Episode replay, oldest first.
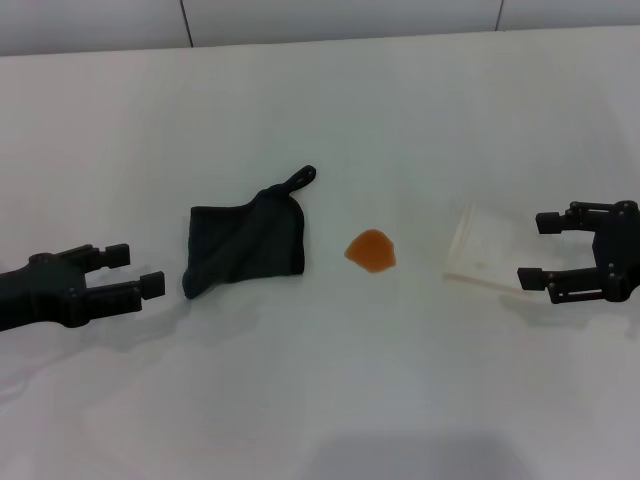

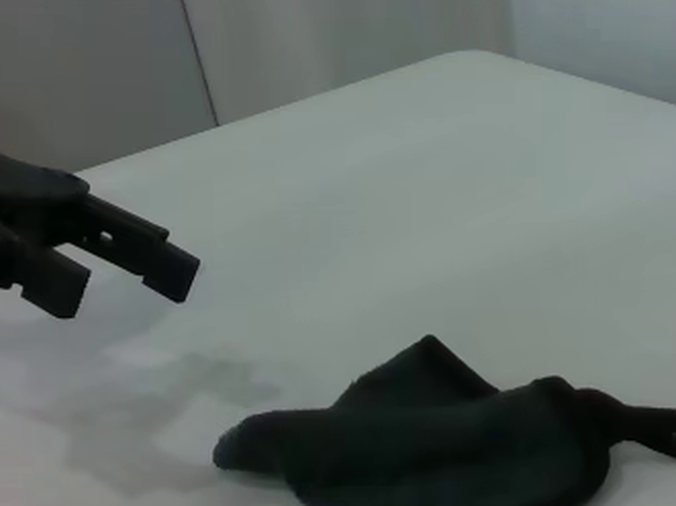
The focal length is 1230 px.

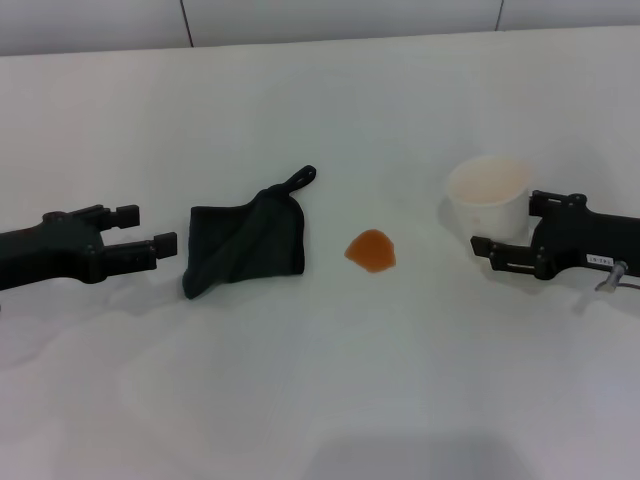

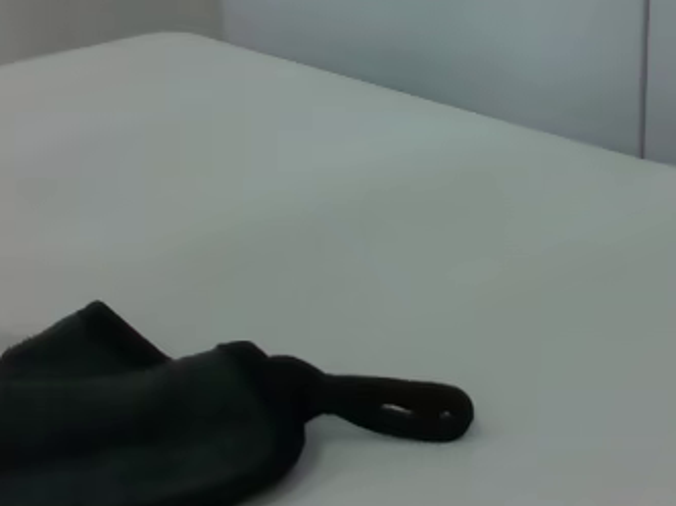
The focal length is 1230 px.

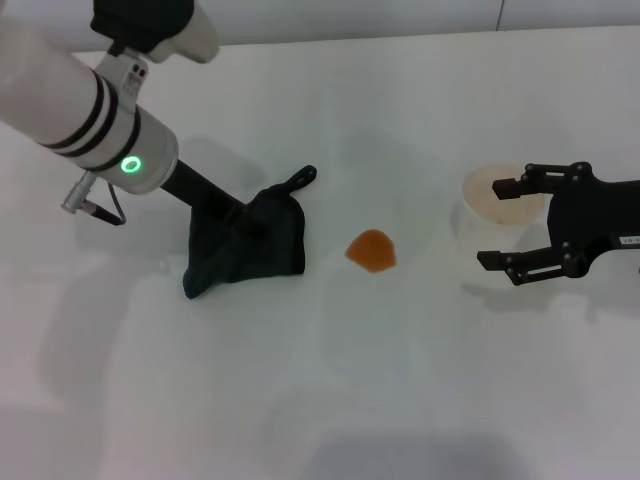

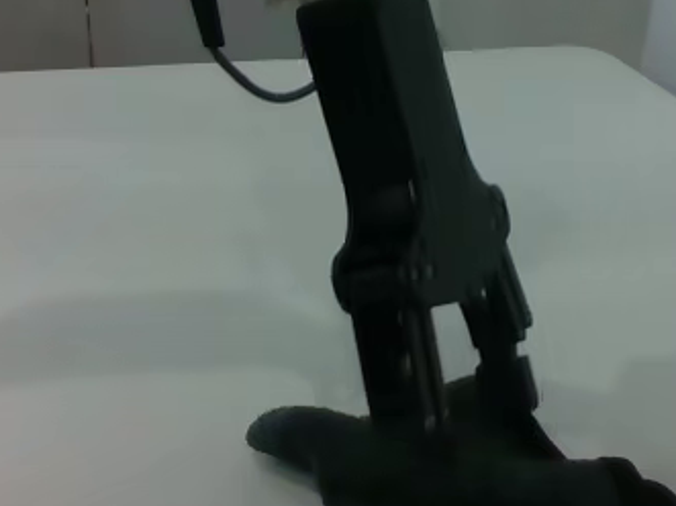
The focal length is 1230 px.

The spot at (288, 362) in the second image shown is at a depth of 53 centimeters.
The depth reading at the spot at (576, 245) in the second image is 58 centimeters.
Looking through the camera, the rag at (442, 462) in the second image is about 41 centimeters away.
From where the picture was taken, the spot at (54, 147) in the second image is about 193 centimeters away.
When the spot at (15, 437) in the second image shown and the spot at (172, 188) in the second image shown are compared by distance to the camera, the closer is the spot at (15, 437) in the second image shown.
